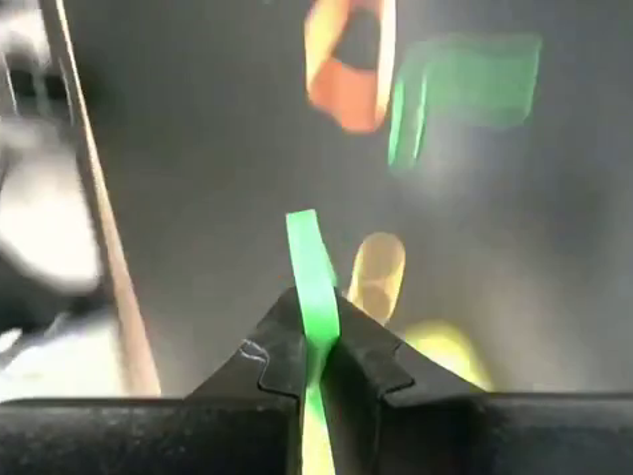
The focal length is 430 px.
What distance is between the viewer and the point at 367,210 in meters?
0.24

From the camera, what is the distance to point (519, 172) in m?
0.21

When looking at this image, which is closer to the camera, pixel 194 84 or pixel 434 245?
pixel 434 245

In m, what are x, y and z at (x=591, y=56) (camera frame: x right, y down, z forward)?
(0.116, -0.077, 0.194)

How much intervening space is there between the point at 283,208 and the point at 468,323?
11.8cm

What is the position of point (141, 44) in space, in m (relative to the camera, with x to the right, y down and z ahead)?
(-0.119, -0.131, 0.283)

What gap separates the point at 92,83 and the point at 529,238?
0.30 m

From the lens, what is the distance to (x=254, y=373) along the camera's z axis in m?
0.06

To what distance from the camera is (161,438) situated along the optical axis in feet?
0.11

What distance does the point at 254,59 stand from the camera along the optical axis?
0.827ft

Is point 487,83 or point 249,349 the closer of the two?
point 249,349

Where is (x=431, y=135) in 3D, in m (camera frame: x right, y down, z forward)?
(0.057, -0.051, 0.221)

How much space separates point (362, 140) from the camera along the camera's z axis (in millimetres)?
235

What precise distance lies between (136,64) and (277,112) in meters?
0.12

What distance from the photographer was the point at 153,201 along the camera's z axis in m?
0.29

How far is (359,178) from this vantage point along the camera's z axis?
0.779ft

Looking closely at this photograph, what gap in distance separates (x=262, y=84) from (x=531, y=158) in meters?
0.15

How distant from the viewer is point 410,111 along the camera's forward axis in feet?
0.73

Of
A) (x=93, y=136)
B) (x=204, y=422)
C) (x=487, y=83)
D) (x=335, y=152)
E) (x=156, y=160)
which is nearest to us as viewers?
(x=204, y=422)

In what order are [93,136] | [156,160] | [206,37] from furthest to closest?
[93,136], [156,160], [206,37]

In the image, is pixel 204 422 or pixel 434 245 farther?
pixel 434 245

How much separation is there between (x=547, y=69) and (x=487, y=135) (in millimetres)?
36

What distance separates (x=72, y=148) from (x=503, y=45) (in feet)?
0.98
